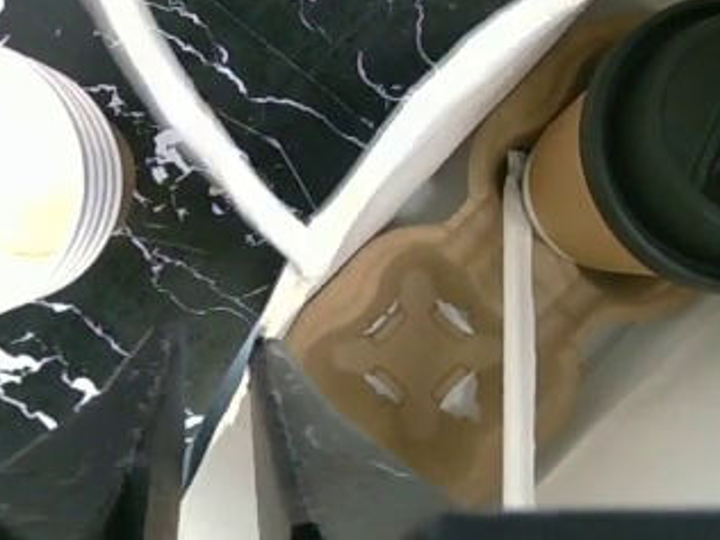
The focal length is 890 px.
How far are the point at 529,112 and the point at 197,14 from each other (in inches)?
5.96

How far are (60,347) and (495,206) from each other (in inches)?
8.11

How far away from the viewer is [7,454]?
407 millimetres

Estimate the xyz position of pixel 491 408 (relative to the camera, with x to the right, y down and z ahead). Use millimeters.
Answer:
(55, 59, 394)

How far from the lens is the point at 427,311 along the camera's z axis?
15.78 inches

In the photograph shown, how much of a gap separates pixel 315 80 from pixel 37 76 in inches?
6.36

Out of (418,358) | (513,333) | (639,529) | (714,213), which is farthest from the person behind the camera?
(418,358)

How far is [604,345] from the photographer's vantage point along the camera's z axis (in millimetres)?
371

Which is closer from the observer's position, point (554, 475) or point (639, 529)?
point (639, 529)

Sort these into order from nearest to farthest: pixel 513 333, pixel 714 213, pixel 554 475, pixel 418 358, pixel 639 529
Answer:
pixel 639 529
pixel 714 213
pixel 513 333
pixel 554 475
pixel 418 358

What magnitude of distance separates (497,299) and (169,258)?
0.145 m

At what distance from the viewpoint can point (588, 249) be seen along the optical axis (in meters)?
0.335

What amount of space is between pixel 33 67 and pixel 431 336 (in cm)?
21.7

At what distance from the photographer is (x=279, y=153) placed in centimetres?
39.5

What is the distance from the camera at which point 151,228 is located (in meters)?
0.398

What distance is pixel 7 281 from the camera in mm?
258

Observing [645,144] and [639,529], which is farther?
[645,144]

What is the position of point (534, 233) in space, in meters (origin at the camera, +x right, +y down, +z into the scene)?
(0.067, -0.015, 0.360)

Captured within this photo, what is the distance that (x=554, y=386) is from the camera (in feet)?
1.198

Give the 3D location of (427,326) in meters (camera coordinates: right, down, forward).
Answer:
(0.028, 0.025, 0.404)

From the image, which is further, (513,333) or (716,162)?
(513,333)

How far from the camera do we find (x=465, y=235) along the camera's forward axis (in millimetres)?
363

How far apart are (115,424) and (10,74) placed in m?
0.189
